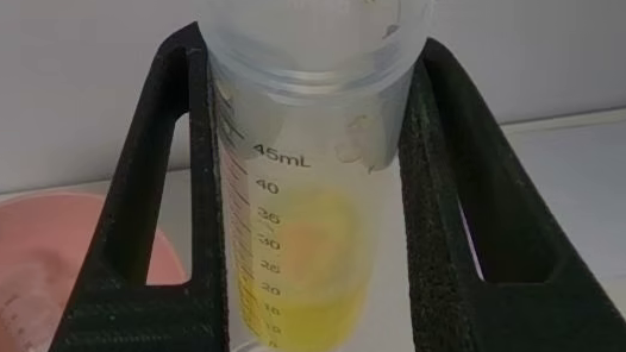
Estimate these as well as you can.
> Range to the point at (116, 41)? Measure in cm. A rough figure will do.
Roughly 40 centimetres from the viewpoint.
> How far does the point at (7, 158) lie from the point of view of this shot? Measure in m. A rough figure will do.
It's about 0.46 metres away.
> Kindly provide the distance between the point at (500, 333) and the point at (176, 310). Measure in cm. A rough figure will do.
Looks like 3 centimetres.
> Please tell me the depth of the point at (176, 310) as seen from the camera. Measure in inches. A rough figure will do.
3 inches.
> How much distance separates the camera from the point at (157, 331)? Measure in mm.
76 millimetres from the camera.
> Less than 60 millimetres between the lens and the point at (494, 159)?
no
